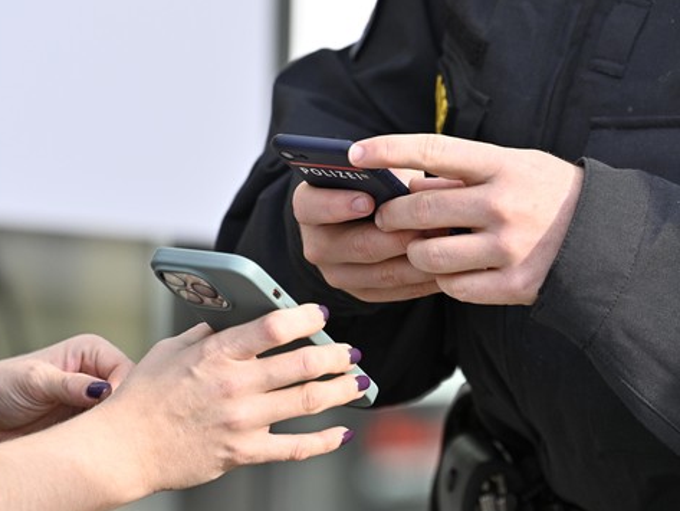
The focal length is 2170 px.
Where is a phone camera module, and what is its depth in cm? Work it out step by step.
Position in the image: (194, 290)
Opposite edges: (161, 274), (229, 305)
Apparent size = √((229 − 161)² + (305 − 274)²) = 75 px
Actual size ≈ 4.3 cm
Depth = focal length × actual size ÷ apparent size = 2170 × 4.3 ÷ 75 = 124.4 cm
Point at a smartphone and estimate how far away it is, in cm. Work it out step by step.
Position in the image: (230, 292)
Opposite edges: (155, 252), (377, 390)
Apparent size = √((377 − 155)² + (390 − 252)²) = 261 px
Actual size ≈ 15.0 cm
Depth = focal length × actual size ÷ apparent size = 2170 × 15.0 ÷ 261 = 124.7 cm
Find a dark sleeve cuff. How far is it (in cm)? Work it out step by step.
Position in the image: (595, 252)
Opposite edges: (565, 334), (624, 170)
Apparent size = √((624 − 565)² + (334 − 170)²) = 174 px
Actual size ≈ 10.2 cm
Depth = focal length × actual size ÷ apparent size = 2170 × 10.2 ÷ 174 = 127.2 cm
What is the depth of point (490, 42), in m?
1.462
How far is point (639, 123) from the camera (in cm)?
139.8
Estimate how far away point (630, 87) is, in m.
1.406
